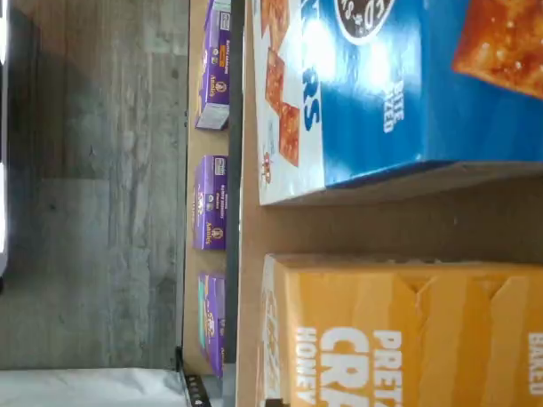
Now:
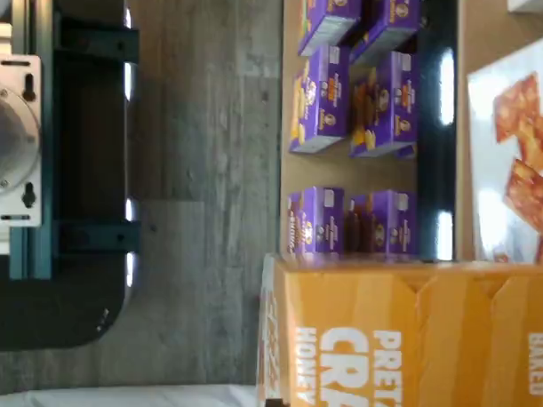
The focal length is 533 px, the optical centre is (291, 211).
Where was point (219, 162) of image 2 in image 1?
[125, 139]
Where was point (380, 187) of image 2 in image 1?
hidden
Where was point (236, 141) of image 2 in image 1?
[144, 119]
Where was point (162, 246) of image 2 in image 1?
[62, 225]
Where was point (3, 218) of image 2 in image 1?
out of view
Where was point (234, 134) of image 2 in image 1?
[141, 111]
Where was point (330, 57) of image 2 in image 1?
[220, 24]
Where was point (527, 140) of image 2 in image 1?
[274, 25]
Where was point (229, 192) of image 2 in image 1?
[136, 170]
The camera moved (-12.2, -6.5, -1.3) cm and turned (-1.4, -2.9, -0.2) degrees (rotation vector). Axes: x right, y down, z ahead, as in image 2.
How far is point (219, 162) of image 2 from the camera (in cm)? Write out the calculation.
Same point in image 1: (125, 139)
Lens distortion: small
Without the rotation = (125, 139) rotated by (1.4, 2.9, 0.2) degrees = (154, 126)
Disparity in x = 154 - 219 = -65 px
Pixels from centre = 154 - 291 = -137 px
Depth = (focal length · move right - pixels from centre · move ahead) / disparity = (533 · (-12.2) - (-137) · (-1.3)) / (-65) = (-6502.6 - 178.1) / (-65) = -6680.7 / (-65) = 102.8 cm
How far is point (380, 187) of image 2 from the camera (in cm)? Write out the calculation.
Same point in image 1: hidden, so can't triangulate
Depth ≈ 102.8 cm
